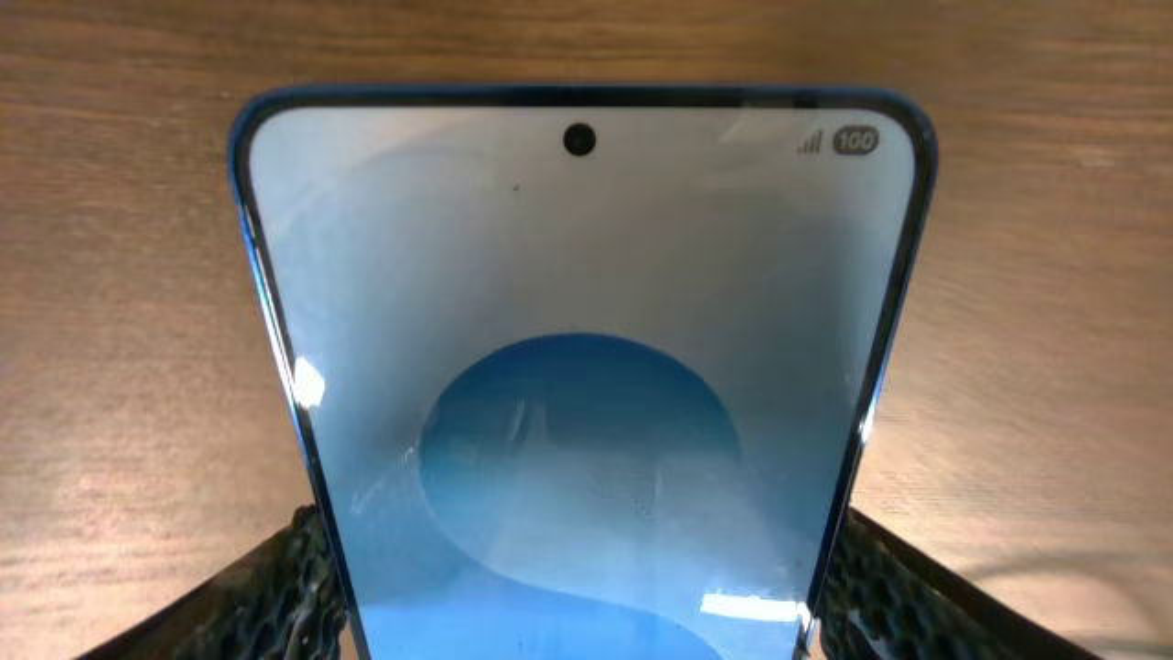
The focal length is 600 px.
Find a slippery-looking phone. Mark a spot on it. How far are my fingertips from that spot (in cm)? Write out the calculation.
Where the fingertips would meet: at (583, 542), depth ≈ 9.5 cm
Slippery-looking phone: at (583, 272), depth ≈ 6.1 cm
Forward = object depth - fingertip depth = 6.1 - 9.5 = -3.4 cm
Right of the fingertips ≈ 0.0 cm
Down from the fingertips ≈ -4.0 cm
Distance = sqrt(forward^2 + right^2 + down^2) = sqrt((-3.4)^2 + 0.0^2 + (-4.0)^2) = 5.2 cm
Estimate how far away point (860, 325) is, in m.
0.064
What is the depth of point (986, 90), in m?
0.187
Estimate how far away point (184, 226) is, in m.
0.178
